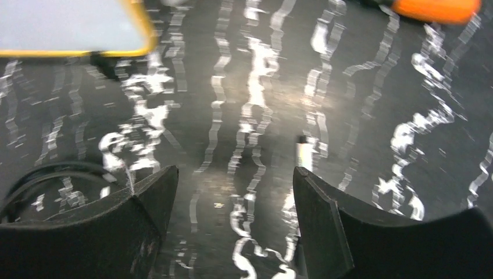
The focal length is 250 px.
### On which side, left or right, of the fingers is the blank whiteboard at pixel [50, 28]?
left

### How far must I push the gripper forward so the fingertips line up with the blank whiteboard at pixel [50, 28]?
107 millimetres

